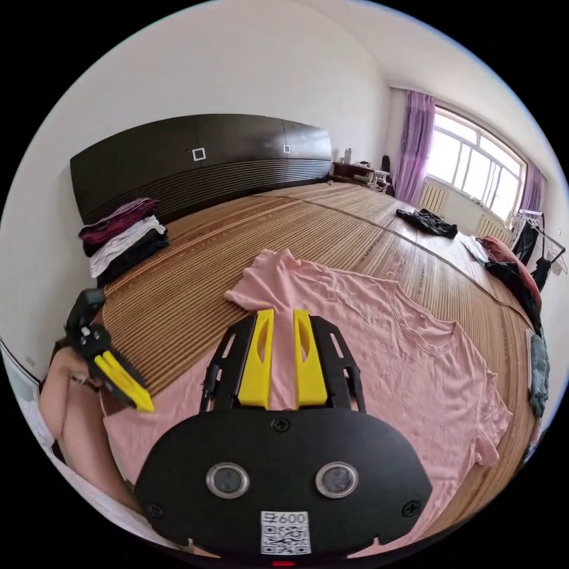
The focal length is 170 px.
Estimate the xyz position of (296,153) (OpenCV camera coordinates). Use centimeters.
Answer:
(10.7, -121.9, 118.3)

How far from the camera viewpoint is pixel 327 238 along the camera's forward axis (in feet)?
1.870

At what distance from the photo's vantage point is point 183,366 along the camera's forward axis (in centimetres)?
26.0

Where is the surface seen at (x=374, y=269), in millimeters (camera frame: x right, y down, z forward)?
(269, -65, 457)

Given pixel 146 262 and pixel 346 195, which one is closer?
pixel 146 262

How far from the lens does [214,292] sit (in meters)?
0.389

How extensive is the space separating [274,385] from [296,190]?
3.974 ft

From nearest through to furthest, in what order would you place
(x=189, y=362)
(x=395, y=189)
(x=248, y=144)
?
(x=189, y=362), (x=248, y=144), (x=395, y=189)

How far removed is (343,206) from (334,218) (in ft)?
0.753

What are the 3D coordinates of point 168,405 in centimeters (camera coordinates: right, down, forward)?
(-20.2, 19.7, 20.5)

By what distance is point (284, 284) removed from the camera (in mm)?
386

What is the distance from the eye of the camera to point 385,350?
0.939 ft

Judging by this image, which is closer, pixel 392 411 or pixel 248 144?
pixel 392 411

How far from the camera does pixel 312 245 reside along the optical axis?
0.535m

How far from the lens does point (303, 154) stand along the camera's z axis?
4.039 feet

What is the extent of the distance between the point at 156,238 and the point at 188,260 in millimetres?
210

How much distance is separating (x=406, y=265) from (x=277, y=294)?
0.454 m

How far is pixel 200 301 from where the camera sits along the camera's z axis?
0.368m

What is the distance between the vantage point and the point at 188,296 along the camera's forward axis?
376mm

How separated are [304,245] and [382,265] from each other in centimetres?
26.0

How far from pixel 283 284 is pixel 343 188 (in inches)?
52.27

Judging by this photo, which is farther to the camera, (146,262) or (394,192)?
(394,192)

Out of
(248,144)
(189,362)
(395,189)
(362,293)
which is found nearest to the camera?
(189,362)
